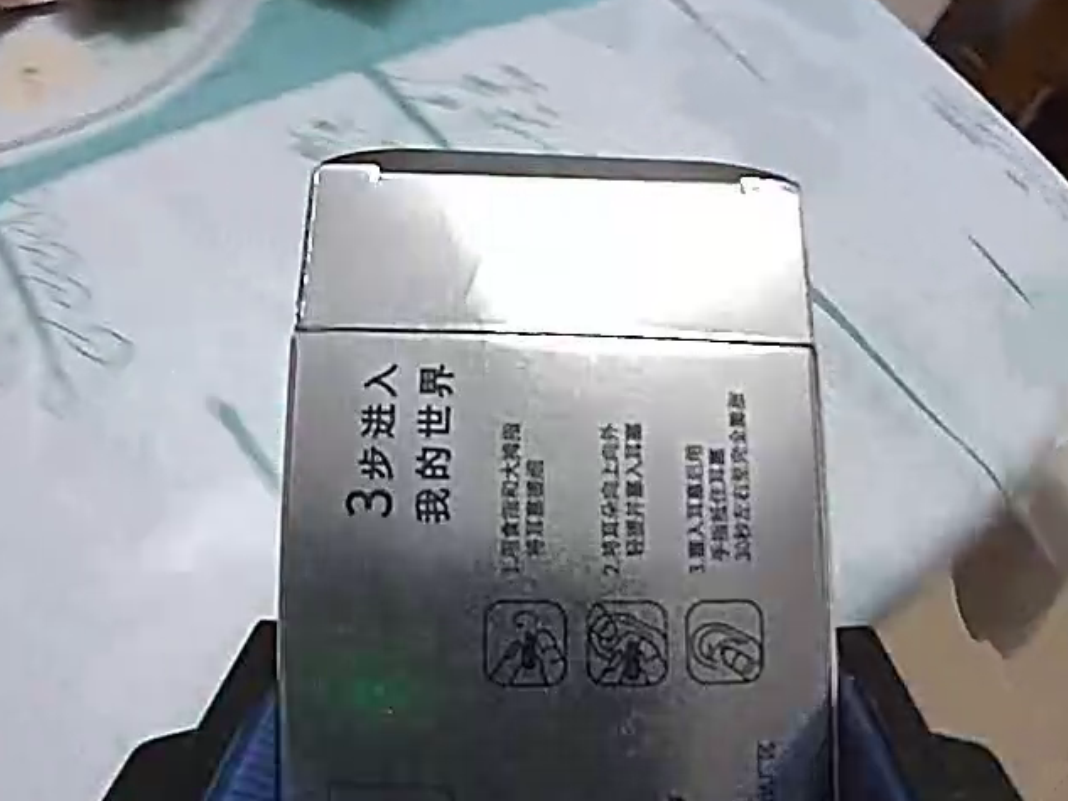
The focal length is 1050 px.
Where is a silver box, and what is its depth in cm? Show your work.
Location: (555, 609)
Opposite edges: (280, 633), (829, 628)
Apparent size = √((829 - 280)² + (633 - 628)²) = 549 px
Actual size ≈ 5.9 cm
Distance = focal length × actual size / apparent size = 1050 × 5.9 / 549 = 11.3 cm
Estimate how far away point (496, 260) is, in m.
0.119
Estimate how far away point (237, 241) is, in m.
0.267
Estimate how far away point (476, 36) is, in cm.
33.9
